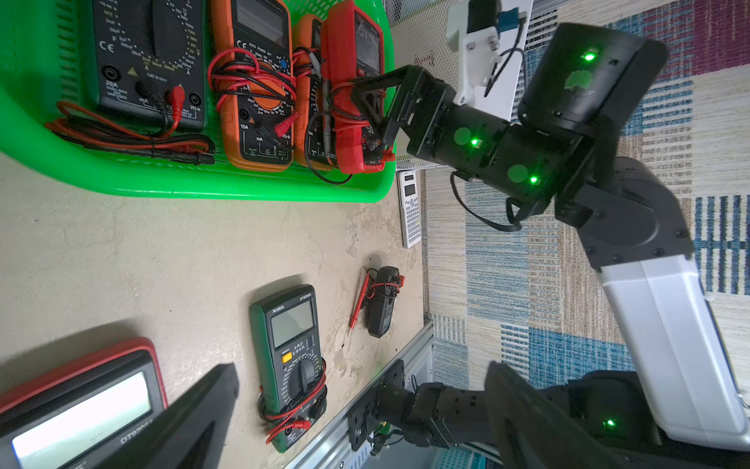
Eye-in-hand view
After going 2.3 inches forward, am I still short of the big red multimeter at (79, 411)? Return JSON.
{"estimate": false}

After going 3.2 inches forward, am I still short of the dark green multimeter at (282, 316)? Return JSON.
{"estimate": true}

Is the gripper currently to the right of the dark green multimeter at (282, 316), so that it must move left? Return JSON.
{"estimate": true}

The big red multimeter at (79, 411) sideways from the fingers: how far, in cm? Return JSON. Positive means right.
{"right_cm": -18.6}

